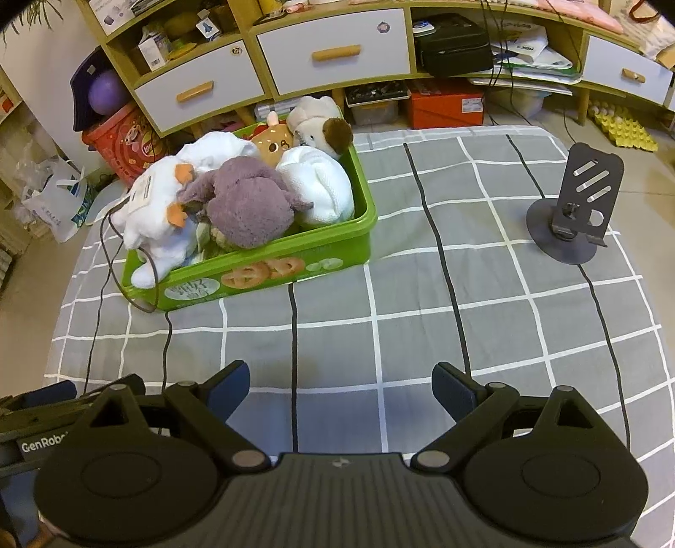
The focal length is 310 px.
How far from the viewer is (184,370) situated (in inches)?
10.49

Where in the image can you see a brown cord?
[155,282]

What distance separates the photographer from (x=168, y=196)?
0.711 ft

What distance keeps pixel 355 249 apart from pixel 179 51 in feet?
2.766

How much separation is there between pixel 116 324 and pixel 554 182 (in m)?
0.545

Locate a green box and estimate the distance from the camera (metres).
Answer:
(270,270), 0.269 metres

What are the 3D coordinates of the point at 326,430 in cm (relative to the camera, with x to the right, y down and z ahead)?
(-1.0, 10.6, 22.6)

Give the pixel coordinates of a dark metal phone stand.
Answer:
(578,211)

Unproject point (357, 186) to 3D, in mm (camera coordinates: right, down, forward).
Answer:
(14, -89, 253)

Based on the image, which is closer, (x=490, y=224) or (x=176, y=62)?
(x=490, y=224)

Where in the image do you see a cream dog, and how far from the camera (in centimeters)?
(321, 122), 25.9 centimeters

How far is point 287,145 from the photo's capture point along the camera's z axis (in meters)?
0.296

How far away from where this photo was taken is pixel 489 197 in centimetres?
29.4

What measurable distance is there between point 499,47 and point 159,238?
2.999 ft

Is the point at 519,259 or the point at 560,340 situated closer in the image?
the point at 560,340

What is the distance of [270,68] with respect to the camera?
0.645 m

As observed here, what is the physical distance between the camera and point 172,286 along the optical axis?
26.1 centimetres

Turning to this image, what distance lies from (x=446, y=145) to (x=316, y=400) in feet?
1.051

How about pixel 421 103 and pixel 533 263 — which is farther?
pixel 421 103

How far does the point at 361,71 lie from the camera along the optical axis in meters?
0.665

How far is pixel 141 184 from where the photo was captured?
8.72 inches
